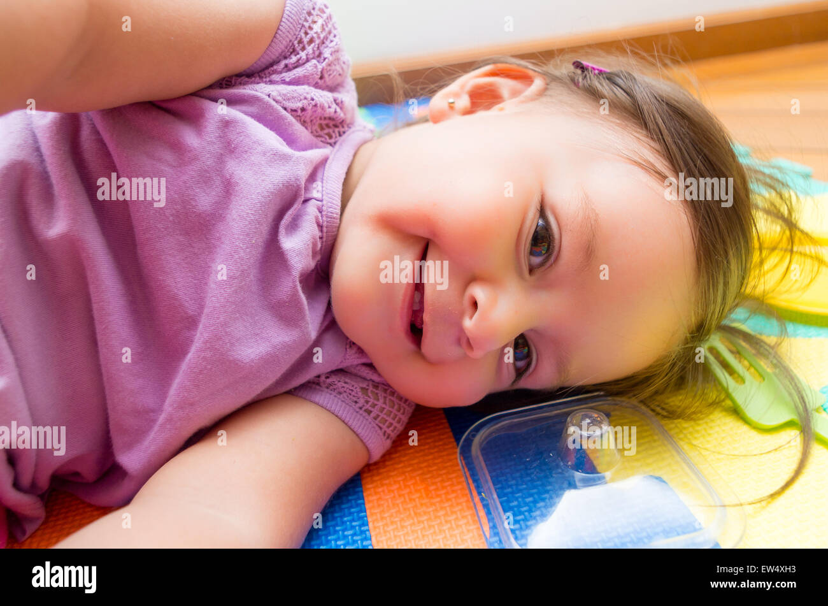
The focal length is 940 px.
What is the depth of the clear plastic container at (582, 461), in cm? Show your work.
Edge pixels: (479, 520), (742, 522)
Actual span ≈ 10.8 cm
Span in the image = √((742 − 479)² + (522 − 520)²) = 263 px
Depth = focal length × actual span / span in the image = 940 × 10.8 / 263 = 38.6 cm
